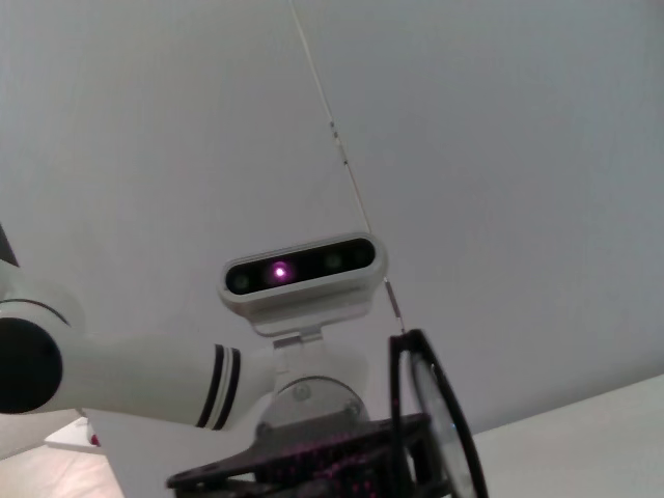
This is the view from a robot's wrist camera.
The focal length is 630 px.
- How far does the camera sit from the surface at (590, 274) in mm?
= 744
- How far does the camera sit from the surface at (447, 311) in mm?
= 751
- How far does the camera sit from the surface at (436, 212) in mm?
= 730
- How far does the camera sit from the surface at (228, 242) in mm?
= 730
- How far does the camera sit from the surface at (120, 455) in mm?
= 743
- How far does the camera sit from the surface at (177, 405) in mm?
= 429
